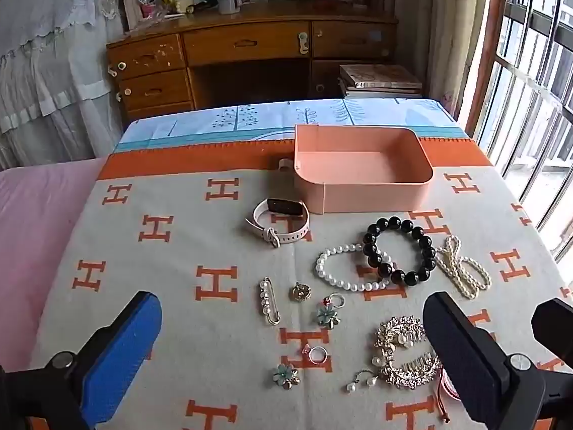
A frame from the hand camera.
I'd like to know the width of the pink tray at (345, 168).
It measures about 7.6 inches.
